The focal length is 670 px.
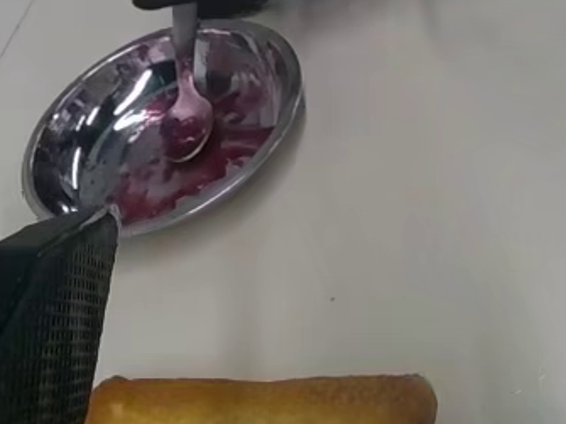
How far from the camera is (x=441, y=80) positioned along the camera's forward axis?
0.994ft

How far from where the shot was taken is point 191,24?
0.340m

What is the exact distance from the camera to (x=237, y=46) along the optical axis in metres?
0.330

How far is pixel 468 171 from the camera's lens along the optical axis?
0.267 meters

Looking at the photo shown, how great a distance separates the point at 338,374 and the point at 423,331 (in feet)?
0.106

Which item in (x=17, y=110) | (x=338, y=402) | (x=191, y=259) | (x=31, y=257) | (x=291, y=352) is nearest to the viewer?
(x=31, y=257)

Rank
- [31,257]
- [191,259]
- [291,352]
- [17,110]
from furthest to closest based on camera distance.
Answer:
[17,110] > [191,259] > [291,352] > [31,257]

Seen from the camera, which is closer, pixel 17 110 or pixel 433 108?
pixel 433 108

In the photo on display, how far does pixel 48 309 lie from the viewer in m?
0.075

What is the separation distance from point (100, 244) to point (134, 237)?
211 mm

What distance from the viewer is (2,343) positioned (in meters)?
0.064

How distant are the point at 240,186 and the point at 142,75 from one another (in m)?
0.111

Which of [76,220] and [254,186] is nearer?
[76,220]

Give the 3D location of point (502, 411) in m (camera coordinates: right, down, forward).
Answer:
(0.067, 0.061, 0.208)

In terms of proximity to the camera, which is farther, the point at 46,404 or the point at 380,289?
the point at 380,289

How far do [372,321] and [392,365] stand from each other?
0.060 ft

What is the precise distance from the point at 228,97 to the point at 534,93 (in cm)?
14.3

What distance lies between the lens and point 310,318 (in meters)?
0.250

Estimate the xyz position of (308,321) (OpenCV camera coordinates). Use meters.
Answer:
(0.009, 0.040, 0.249)

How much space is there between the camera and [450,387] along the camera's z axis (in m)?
0.218

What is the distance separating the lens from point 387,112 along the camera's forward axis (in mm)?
301

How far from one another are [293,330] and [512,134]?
0.119 m

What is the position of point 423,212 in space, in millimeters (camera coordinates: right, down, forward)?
(55, 0, 262)
